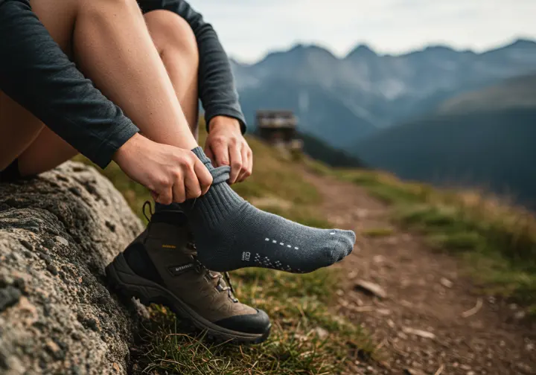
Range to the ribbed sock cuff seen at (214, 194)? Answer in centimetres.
Estimated at 82.6 centimetres.
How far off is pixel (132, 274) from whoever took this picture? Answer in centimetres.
I'd estimate 88.5 centimetres.
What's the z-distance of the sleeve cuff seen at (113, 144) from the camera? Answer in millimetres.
I'd say 746 millimetres.
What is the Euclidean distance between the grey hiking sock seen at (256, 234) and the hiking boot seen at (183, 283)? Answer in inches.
roughly 6.1 inches
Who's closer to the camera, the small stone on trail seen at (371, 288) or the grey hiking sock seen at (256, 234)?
The grey hiking sock is closer to the camera.
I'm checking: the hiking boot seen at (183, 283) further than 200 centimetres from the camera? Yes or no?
No.
